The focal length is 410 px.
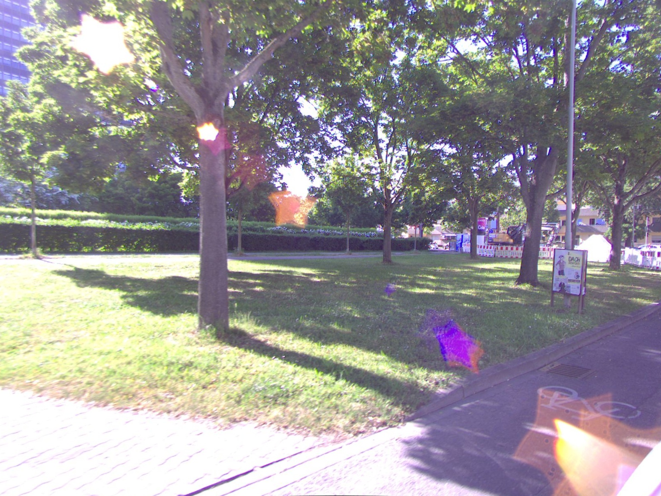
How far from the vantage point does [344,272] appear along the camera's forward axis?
52.8 feet

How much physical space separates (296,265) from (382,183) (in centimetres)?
578

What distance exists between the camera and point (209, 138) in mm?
5405

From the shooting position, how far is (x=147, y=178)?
10.4 metres

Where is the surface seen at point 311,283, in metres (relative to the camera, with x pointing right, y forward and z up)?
(-0.56, 12.08, -1.01)

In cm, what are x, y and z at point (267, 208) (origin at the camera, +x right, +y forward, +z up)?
(-730, 4778, 444)

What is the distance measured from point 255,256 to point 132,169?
1363cm

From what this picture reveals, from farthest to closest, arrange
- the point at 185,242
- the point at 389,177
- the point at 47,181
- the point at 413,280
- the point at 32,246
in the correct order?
the point at 185,242 > the point at 32,246 > the point at 389,177 > the point at 413,280 > the point at 47,181

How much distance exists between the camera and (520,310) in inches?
302

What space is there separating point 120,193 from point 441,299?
3912 centimetres

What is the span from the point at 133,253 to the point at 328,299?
55.7 ft

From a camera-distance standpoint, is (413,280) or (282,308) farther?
(413,280)

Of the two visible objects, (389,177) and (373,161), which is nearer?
(389,177)

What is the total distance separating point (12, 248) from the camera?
19.3 m

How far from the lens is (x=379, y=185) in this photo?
2045cm

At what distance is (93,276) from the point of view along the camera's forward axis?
41.8 feet

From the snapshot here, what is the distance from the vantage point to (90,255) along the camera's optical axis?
18735mm

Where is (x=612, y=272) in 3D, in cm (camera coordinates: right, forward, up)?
(1241, 1779, -105)

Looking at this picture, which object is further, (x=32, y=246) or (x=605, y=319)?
(x=32, y=246)

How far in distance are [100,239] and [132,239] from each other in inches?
65.1

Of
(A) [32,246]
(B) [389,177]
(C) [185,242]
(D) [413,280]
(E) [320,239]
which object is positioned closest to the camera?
(D) [413,280]

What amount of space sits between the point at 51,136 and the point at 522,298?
42.1 ft

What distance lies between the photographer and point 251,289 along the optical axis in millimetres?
10508
